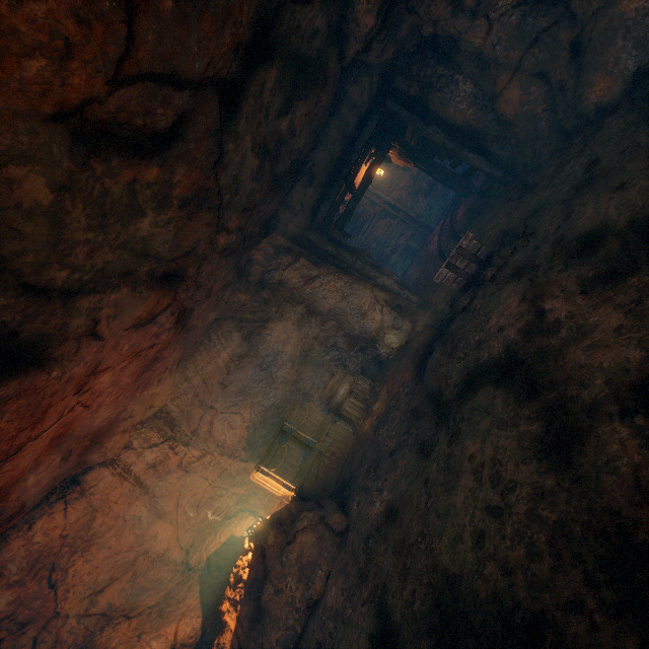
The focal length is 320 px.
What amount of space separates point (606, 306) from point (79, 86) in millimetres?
4856

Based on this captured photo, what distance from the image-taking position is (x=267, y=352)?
10734 mm

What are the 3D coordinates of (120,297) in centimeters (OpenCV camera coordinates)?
(-297, -39, 471)

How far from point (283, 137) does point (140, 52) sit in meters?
4.40

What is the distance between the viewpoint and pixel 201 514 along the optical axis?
9.24m

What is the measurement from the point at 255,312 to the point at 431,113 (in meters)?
7.56

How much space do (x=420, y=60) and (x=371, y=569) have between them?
10704 mm

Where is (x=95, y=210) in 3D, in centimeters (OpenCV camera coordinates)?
(-236, -118, 335)

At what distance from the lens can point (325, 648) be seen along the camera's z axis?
171 inches

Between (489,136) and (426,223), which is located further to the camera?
(426,223)

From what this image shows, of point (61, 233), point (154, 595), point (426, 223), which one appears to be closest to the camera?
point (61, 233)

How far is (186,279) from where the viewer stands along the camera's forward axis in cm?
609

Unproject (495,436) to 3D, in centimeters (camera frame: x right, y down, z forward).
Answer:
(186, 122, 354)

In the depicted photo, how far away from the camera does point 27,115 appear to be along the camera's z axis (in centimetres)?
222

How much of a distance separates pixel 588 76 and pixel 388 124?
5188 millimetres

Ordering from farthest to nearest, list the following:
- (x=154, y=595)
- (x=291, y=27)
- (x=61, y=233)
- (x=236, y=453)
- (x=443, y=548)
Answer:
(x=236, y=453) → (x=154, y=595) → (x=291, y=27) → (x=443, y=548) → (x=61, y=233)

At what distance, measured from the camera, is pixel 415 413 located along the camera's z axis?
607 centimetres

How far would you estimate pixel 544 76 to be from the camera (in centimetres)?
670

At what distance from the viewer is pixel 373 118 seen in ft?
30.9

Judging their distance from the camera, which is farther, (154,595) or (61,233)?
(154,595)

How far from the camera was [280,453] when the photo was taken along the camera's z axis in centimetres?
752

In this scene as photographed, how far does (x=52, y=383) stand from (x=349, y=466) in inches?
234
